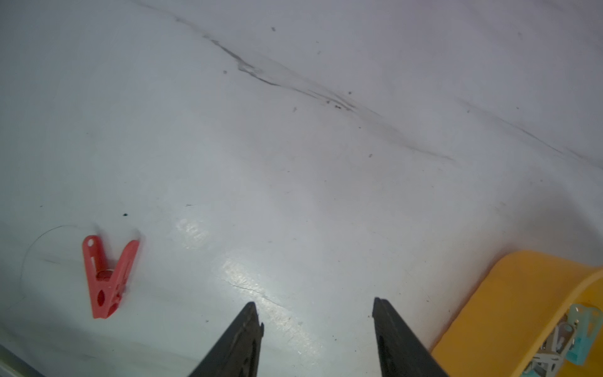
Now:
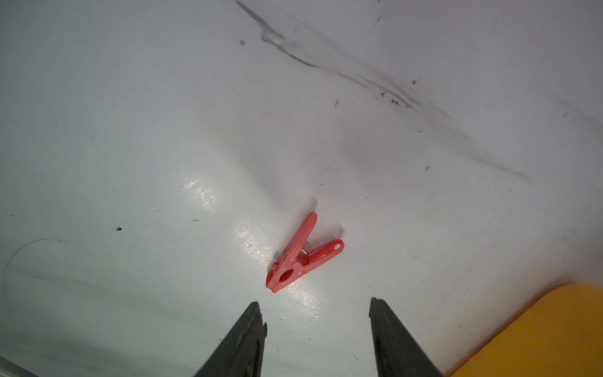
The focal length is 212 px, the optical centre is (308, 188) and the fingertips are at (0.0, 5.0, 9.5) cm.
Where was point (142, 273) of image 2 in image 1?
[141, 255]
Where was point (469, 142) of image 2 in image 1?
[399, 133]
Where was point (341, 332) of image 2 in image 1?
[318, 311]
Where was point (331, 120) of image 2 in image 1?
[292, 122]
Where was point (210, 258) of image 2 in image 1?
[200, 238]
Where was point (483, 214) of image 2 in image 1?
[424, 192]
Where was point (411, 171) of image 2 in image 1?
[359, 160]
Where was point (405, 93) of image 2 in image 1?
[344, 100]
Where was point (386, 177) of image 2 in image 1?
[339, 164]
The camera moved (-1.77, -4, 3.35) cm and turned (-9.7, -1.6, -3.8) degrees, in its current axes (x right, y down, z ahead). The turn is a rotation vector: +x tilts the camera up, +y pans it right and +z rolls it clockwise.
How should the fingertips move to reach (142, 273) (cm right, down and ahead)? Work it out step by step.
Same point in image 1: (141, 255)
Lens distortion: small
With the camera's turn undone = (141, 255) rotated by (9.7, 1.6, 3.8) degrees = (153, 206)
Disparity in y = 206 - 273 = -67 px
Pixels from centre = 206 - 188 = 18 px
Depth = (focal length × move down - pixels from centre × move ahead) / disparity = (212 × (-4) - 18 × 3.35) / (-67) = (-848 - 60.3) / (-67) = -908.3 / (-67) = 13.6 cm
Right of the camera ≈ -10.7 cm
Down from the camera ≈ 5.1 cm
From the fingertips = (right, down, depth) - fingertips = (-10.7, 5.1, 13.6) - (0.0, 5.0, 9.5) = (-10.7, 0.1, 4.1) cm
If I closed now, would that point be between the fingertips? no
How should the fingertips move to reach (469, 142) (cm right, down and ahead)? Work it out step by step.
Same point in image 1: (399, 133)
Lens distortion: small
With the camera's turn undone = (399, 133) rotated by (9.7, 1.6, 3.8) degrees = (417, 99)
Disparity in x = 417 - 469 = -52 px
Pixels from centre = 417 - 308 = 109 px
Depth = (focal length × move right - pixels from centre × move ahead) / disparity = (212 × (-1.77) - 109 × 3.35) / (-52) = (-375.24 - 365.15) / (-52) = -740.39 / (-52) = 14.2 cm
Right of the camera ≈ 10.8 cm
Down from the camera ≈ -2.9 cm
From the fingertips = (right, down, depth) - fingertips = (10.8, -2.9, 14.2) - (0.0, 5.0, 9.5) = (10.8, -7.9, 4.7) cm
If I closed now, would that point be between the fingertips? no
